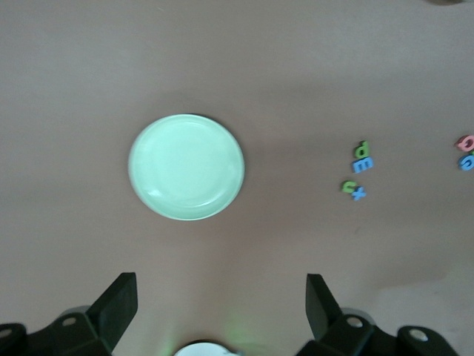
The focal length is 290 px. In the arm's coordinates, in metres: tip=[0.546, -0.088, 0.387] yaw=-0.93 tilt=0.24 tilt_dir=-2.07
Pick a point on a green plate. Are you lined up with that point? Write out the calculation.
Green plate: at (187, 168)
Going straight down, the gripper lands at: (211, 152)
Error right in the picture ≈ -0.048 m
Error up in the picture ≈ -0.031 m
Picture right, in the arm's axes = (cos(yaw), sin(yaw)) = (cos(-0.93), sin(-0.93)) = (0.598, -0.802)
Picture up, in the arm's axes = (-sin(yaw), cos(yaw)) = (0.802, 0.598)
Move = error right × picture right + error up × picture up = -0.048 × (0.598, -0.802) + (-0.031) × (0.802, 0.598) = (-0.054, 0.020) m
Goal = tip + move = (0.546, -0.088) + (-0.054, 0.020) = (0.492, -0.068) m
Length of the move = √((-0.054)² + 0.020²) = 0.058 m
Lined up (within 0.02 m)? 0.058 ≥ 0.02, so no
